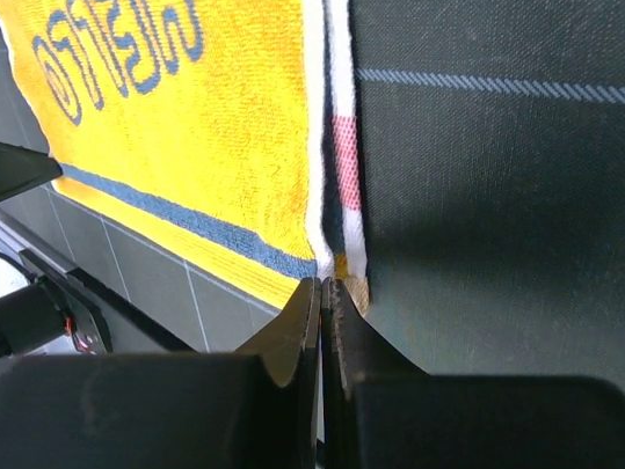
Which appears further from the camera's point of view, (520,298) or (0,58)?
(0,58)

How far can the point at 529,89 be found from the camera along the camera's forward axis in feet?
0.311

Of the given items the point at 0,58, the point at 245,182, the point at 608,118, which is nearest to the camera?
the point at 608,118

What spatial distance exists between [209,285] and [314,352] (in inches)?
6.47

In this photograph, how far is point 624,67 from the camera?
82mm

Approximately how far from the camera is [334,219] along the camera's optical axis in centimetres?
14.9

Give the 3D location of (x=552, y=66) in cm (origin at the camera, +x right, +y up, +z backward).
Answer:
(4.9, 3.4, -9.0)

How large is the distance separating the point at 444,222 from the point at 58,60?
0.726 ft

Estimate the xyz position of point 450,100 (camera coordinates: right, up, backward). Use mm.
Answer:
(33, 33, -108)

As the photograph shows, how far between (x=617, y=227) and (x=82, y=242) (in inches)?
15.11

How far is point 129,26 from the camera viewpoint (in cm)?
17.9

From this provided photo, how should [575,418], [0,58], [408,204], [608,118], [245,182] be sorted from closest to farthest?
[575,418], [608,118], [408,204], [245,182], [0,58]

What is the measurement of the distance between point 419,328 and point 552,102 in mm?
82

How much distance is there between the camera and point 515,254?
0.369 ft

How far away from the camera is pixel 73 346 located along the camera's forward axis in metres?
0.494

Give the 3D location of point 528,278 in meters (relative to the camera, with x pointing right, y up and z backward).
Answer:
(0.055, -0.011, -0.113)

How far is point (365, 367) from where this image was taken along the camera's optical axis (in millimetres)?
78

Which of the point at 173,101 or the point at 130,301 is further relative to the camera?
the point at 130,301

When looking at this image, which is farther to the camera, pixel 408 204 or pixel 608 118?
pixel 408 204

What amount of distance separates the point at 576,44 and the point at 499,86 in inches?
0.68

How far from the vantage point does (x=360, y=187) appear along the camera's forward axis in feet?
0.461

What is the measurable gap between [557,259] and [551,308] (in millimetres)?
14

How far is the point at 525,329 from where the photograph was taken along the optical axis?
0.392 feet
